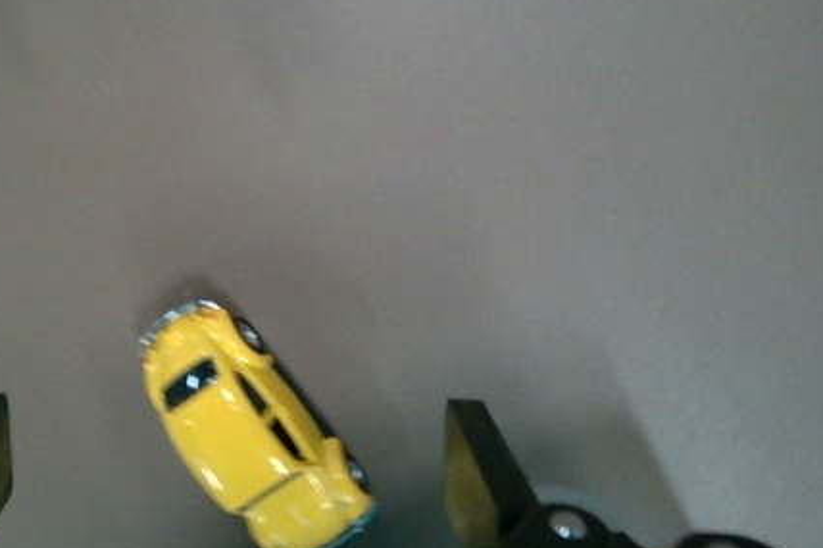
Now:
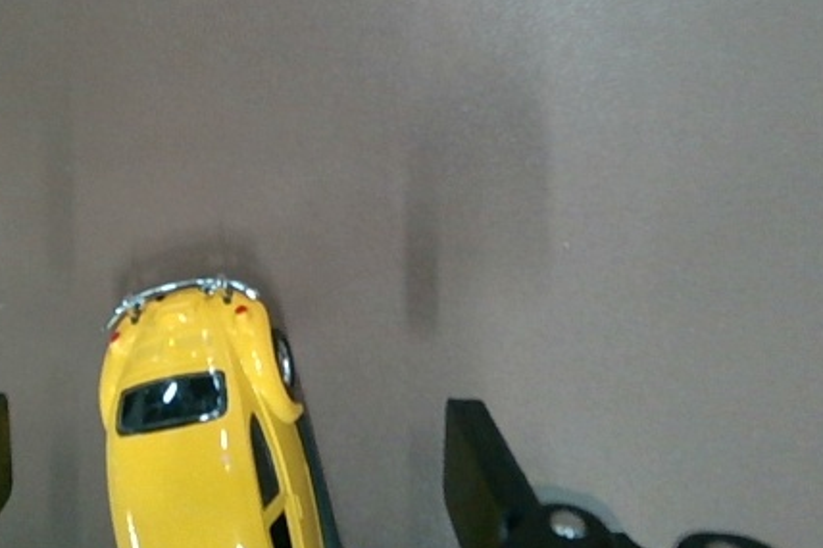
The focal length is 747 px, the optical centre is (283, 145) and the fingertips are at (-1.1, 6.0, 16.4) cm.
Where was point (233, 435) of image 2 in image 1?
[231, 389]
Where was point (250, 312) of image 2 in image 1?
[215, 315]
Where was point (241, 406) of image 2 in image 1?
[227, 369]
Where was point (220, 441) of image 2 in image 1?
[224, 396]
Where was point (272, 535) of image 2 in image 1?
[275, 432]
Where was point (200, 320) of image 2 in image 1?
[189, 331]
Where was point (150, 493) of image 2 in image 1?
[202, 442]
